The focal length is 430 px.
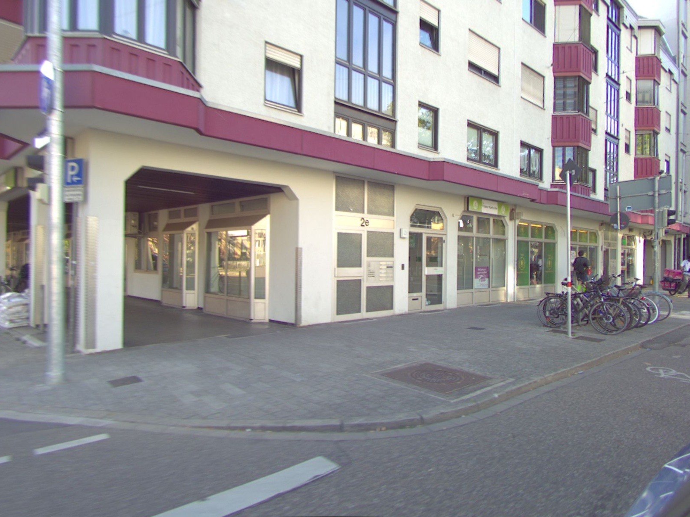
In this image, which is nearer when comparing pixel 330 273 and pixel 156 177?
pixel 156 177

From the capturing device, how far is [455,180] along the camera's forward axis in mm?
11082

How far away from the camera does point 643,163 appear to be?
24.4 metres

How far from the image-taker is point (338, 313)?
10.0 metres

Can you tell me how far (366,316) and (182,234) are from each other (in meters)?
5.69

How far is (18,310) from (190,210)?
15.9ft

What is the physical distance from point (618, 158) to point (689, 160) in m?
15.1

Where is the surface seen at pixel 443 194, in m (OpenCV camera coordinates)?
(2.87, -1.79, 12.58)

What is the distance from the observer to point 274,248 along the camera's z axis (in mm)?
9799

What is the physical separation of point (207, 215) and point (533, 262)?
13.8 metres

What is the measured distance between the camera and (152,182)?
8696 mm

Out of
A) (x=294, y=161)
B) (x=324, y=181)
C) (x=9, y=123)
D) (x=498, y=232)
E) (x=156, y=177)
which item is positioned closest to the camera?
(x=9, y=123)

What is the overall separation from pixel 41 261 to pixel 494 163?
43.3ft

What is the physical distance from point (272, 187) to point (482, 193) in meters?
7.11

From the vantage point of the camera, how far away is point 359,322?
9.61 metres

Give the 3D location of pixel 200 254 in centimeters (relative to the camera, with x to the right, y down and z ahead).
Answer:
(-410, -11, 1200)

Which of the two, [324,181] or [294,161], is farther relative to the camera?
[324,181]

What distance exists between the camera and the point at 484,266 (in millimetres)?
14595

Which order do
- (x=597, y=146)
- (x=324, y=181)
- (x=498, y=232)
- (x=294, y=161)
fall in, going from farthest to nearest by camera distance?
(x=597, y=146)
(x=498, y=232)
(x=324, y=181)
(x=294, y=161)

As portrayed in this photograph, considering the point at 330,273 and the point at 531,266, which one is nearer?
the point at 330,273

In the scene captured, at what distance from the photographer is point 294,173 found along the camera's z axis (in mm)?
9087

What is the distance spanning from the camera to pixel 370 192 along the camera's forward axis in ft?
34.9

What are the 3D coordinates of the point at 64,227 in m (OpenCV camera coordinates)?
(-3.42, -0.37, 5.13)
